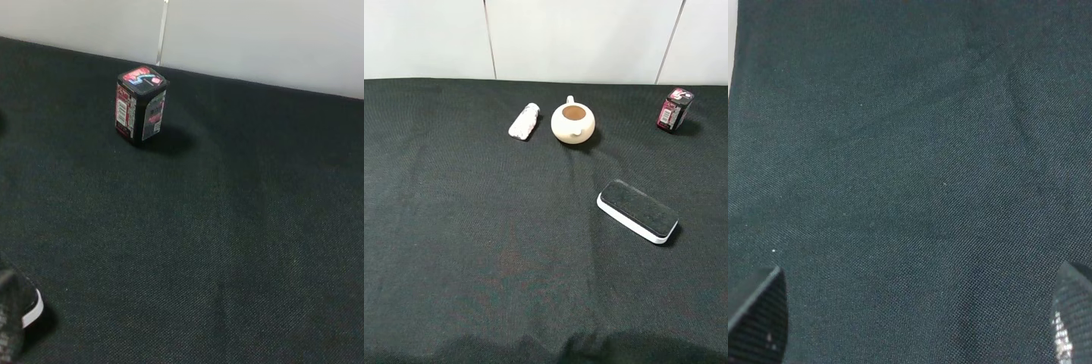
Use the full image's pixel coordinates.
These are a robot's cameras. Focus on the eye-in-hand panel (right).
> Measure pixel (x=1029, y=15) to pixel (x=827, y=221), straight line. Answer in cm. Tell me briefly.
Straight-line distance, pixel (x=1029, y=15) to pixel (x=827, y=221): 31.6 cm.
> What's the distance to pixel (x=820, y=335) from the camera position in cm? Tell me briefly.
The depth at pixel (x=820, y=335) is 29.4 cm.
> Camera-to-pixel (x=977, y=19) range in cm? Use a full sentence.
As far as I can tell, pixel (x=977, y=19) is 42.4 cm from the camera.
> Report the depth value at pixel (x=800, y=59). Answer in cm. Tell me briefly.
The camera is separated from pixel (x=800, y=59) by 42.4 cm.
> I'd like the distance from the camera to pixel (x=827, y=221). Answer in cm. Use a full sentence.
From where the picture was taken, pixel (x=827, y=221) is about 33.5 cm away.
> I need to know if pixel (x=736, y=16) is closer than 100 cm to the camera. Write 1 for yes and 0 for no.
1
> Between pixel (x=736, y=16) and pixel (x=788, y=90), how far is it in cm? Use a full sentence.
The actual distance between pixel (x=788, y=90) and pixel (x=736, y=16) is close to 16.6 cm.
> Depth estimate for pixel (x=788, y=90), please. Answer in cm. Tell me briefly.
The range from the camera to pixel (x=788, y=90) is 40.7 cm.
